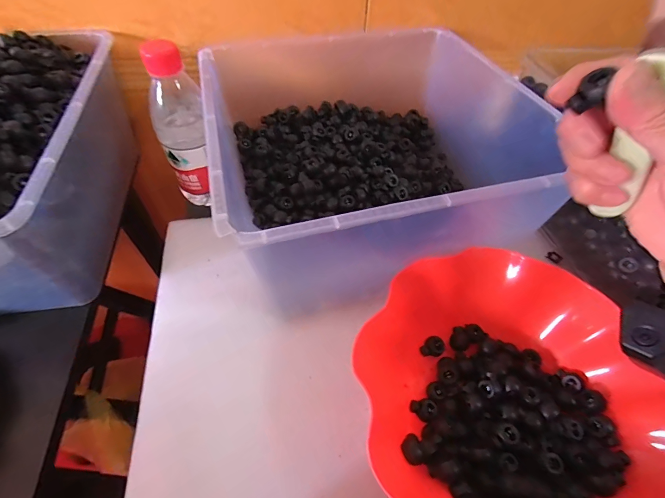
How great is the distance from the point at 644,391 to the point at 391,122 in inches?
15.12

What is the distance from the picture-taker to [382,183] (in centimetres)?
39.1

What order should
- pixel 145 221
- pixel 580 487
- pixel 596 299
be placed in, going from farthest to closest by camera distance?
1. pixel 145 221
2. pixel 596 299
3. pixel 580 487

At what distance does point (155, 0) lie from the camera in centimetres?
37.9

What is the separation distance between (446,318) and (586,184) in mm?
165

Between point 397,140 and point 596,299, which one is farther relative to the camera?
point 397,140

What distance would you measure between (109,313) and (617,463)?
0.603 meters

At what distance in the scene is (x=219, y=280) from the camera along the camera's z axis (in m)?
0.355

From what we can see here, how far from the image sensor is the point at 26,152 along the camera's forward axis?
29.4 centimetres

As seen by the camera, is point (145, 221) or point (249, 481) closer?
point (249, 481)

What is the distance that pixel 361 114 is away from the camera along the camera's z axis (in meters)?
0.461

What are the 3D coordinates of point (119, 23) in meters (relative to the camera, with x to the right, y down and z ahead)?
(-0.240, -0.254, 0.391)

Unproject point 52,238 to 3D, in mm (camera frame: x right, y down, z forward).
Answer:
(-226, -9, 279)

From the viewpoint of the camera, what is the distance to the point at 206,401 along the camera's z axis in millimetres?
293

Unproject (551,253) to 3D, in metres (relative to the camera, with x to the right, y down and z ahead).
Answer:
(0.247, 0.005, 0.391)

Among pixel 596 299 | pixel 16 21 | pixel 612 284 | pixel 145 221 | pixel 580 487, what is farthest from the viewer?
pixel 145 221

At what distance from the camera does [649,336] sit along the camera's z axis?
0.189m

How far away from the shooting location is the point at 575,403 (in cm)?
28.0

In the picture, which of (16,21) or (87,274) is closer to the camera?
(87,274)

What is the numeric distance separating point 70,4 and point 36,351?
0.370 meters

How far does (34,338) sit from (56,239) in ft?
0.474

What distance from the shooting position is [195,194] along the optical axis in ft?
1.286

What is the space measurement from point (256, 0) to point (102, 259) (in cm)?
33.4
